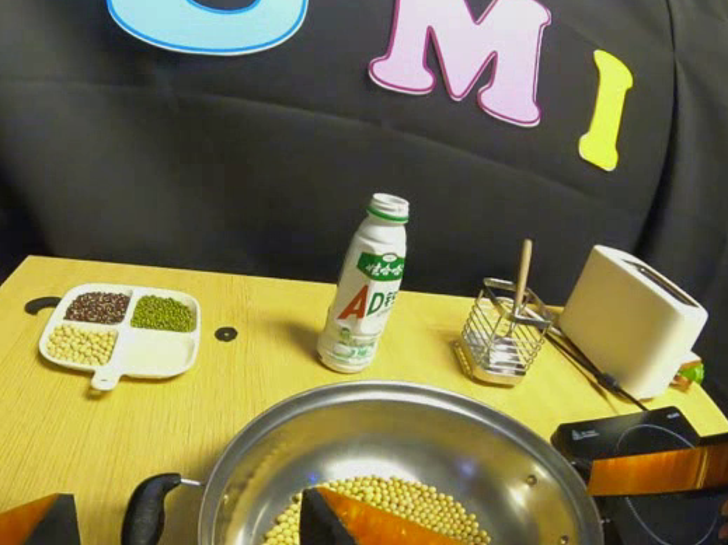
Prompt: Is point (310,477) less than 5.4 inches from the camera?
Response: no

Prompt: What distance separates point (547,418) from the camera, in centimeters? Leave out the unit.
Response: 49.2

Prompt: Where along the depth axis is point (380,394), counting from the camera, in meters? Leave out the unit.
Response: 0.333

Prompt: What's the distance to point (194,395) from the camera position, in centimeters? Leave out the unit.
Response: 37.2

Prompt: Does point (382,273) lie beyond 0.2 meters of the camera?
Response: yes

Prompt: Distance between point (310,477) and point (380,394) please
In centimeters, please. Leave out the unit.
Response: 8.7

